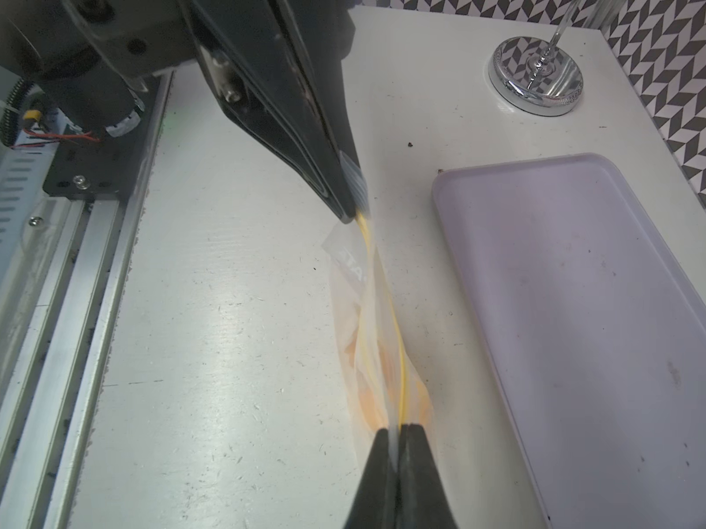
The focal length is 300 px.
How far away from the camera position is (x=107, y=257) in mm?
299

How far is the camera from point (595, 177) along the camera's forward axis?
1.299 feet

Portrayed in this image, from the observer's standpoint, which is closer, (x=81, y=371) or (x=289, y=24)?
(x=289, y=24)

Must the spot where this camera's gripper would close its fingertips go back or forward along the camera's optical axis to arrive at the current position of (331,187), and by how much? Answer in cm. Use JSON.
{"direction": "forward", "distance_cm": 2.9}

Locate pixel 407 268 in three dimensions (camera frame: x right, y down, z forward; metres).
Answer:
(0.061, 0.005, 0.316)

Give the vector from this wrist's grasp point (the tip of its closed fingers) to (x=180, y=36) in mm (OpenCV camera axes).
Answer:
(-73, -129, 21)

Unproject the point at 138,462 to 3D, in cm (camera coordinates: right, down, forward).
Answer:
(-15.9, 13.8, 22.9)

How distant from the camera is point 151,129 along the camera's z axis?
361 mm

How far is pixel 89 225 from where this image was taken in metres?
0.307

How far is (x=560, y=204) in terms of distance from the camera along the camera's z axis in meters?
0.370

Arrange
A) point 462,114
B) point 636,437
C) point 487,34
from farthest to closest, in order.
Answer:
point 487,34, point 462,114, point 636,437

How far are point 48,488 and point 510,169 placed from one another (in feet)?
1.737

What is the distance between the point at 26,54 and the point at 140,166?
10.2 cm

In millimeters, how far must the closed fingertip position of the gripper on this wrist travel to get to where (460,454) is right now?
197

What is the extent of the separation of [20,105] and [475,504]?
570 mm

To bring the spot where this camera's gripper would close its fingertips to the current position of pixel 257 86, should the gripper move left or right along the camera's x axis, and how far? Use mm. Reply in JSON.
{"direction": "left", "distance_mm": 43}

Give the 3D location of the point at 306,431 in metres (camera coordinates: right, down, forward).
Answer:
(-0.037, 0.129, 0.244)

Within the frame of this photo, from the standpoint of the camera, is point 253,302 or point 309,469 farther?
point 253,302

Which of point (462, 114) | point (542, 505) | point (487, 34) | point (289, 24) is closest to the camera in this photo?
point (289, 24)

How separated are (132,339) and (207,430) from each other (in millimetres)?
100

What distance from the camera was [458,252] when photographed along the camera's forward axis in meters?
0.327

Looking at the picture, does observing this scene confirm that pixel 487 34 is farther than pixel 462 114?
Yes

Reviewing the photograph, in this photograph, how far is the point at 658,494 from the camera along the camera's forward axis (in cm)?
23.6

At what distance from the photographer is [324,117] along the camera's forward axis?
0.112 m

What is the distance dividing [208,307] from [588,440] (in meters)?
0.366

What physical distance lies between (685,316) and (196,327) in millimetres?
521

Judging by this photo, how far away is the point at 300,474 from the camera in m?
0.231
